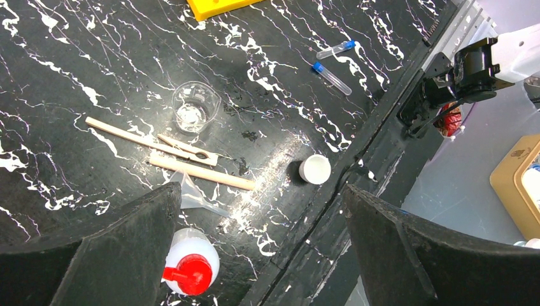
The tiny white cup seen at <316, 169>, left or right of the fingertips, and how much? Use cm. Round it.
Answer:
Right: 8 cm.
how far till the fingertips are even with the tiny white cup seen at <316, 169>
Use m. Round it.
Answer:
0.17 m.
